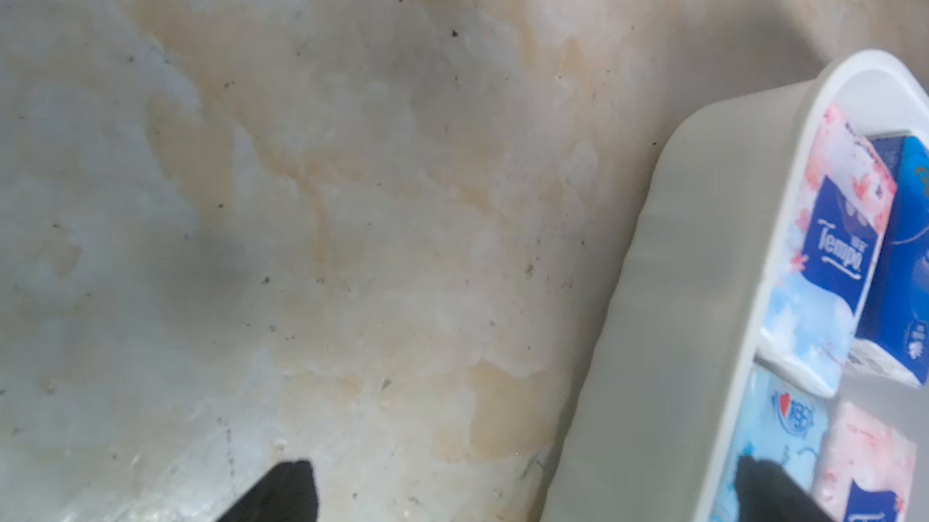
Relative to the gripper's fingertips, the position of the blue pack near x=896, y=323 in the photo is higher.
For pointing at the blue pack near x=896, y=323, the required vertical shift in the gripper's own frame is down.
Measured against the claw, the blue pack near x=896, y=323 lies right.
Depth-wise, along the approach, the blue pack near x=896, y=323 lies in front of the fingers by 75 millimeters.
